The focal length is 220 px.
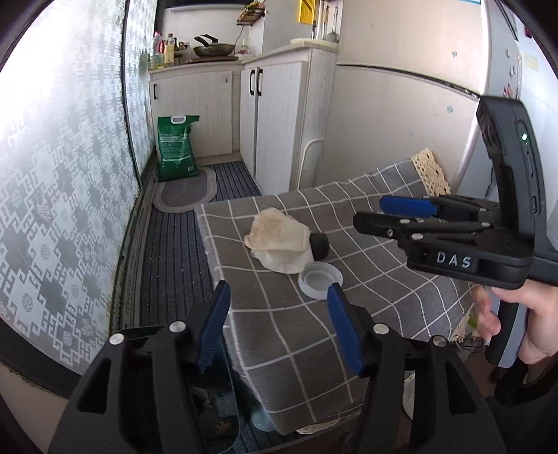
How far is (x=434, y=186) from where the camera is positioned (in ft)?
0.85

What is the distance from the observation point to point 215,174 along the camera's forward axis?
1.30 meters

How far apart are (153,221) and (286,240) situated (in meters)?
0.94

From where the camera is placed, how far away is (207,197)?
1.09m

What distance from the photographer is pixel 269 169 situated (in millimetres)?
875

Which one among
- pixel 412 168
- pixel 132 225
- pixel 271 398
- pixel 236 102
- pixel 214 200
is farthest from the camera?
pixel 236 102

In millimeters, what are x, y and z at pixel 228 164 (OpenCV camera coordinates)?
(-342, -469, 1426)

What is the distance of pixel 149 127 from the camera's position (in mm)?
1174

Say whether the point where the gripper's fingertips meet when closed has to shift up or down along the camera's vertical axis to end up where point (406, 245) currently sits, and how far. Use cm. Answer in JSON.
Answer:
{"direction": "up", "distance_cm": 2.6}

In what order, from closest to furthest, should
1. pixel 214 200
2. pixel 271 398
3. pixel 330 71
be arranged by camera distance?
1. pixel 271 398
2. pixel 330 71
3. pixel 214 200

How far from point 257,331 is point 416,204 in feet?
0.55

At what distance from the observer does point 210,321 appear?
82 mm

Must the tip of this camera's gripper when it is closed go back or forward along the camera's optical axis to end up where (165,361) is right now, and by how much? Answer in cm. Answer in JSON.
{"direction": "back", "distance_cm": 7.4}

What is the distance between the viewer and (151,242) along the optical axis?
812 millimetres

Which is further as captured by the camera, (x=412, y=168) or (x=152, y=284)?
(x=152, y=284)

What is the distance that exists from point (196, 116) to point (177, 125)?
0.433 ft

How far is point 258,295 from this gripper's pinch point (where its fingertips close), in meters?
0.04

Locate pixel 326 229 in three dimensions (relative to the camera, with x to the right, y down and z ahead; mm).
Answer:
(60, -2, 256)

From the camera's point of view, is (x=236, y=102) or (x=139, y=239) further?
(x=236, y=102)

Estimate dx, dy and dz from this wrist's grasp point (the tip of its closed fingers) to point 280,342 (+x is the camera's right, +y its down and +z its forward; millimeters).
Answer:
(2, 42, 3)

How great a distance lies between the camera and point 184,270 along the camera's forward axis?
0.73 meters

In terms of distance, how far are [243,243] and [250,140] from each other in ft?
3.34

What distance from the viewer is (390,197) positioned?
0.586ft

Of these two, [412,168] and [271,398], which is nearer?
[271,398]

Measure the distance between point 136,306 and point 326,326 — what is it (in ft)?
2.19

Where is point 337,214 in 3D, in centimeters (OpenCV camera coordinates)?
(7.9, -2.1, 27.1)

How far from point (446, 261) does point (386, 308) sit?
8.5 cm
